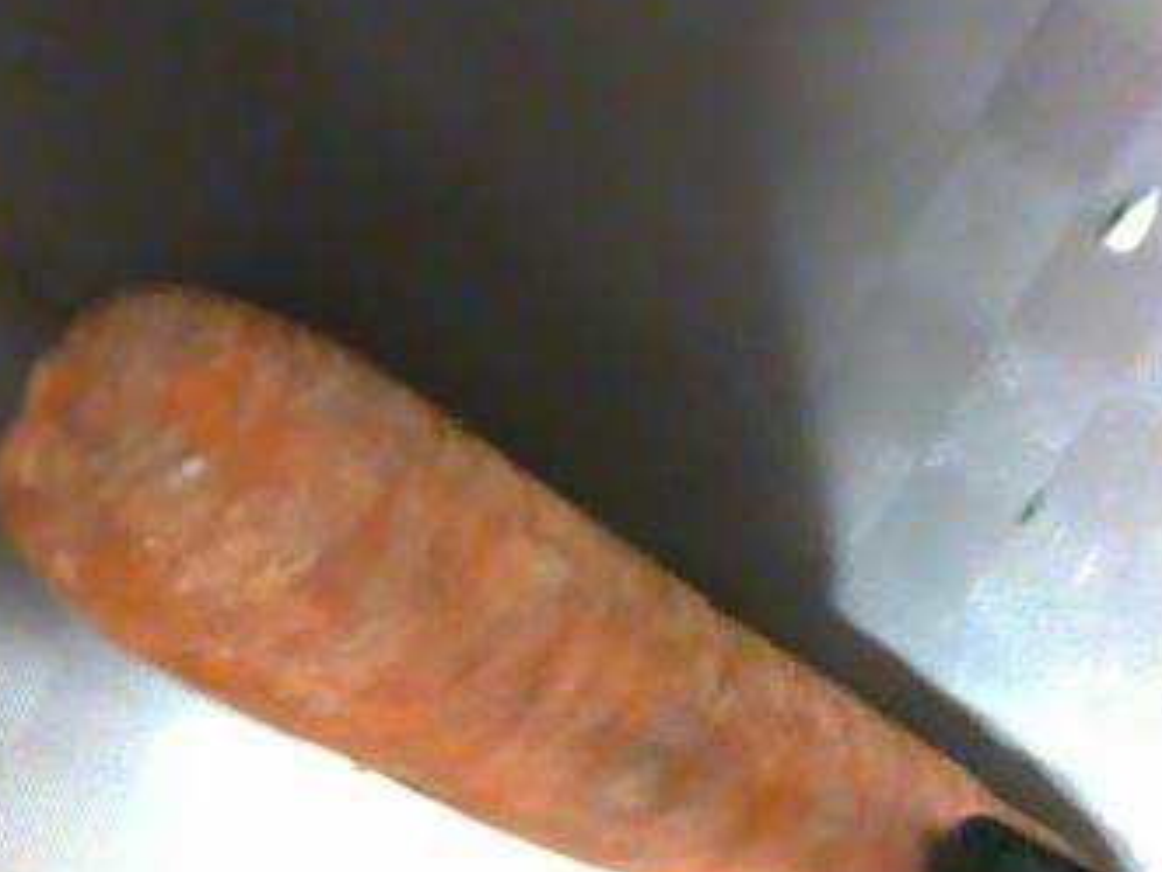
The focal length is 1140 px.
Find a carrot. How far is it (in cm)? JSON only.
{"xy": [271, 520], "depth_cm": 8.0}
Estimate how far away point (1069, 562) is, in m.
0.106
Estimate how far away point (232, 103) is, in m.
0.088
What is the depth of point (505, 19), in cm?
8.7
